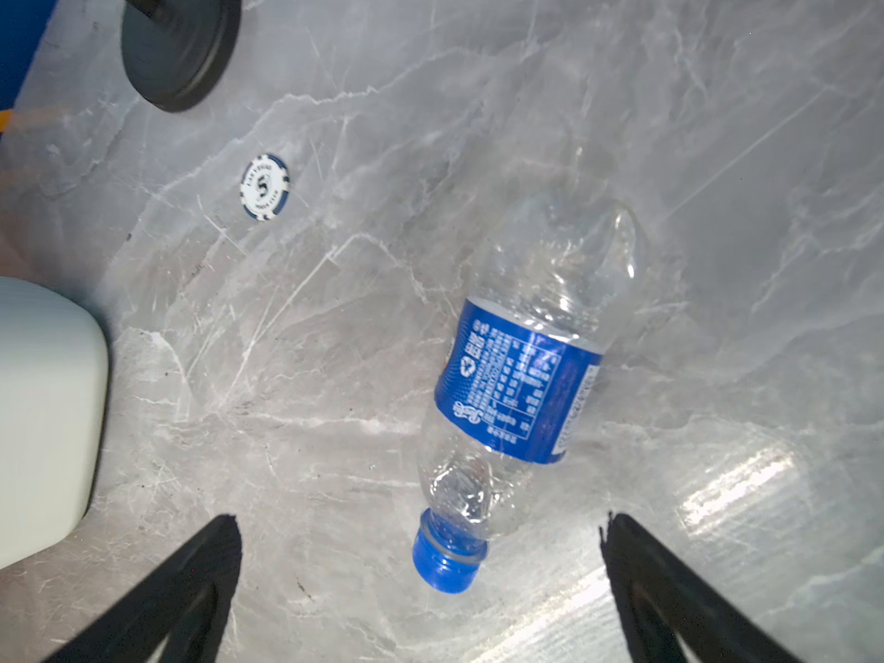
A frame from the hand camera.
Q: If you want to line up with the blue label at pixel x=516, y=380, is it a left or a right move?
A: Right.
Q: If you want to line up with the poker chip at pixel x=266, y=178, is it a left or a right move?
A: Left.
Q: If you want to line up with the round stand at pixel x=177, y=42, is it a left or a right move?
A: Left.
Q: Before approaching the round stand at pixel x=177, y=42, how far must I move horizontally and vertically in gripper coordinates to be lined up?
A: 16.6 cm to the left, 13.4 cm up.
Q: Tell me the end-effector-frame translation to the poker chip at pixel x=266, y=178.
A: 9.8 cm to the left, 5.6 cm up, 19.7 cm forward.
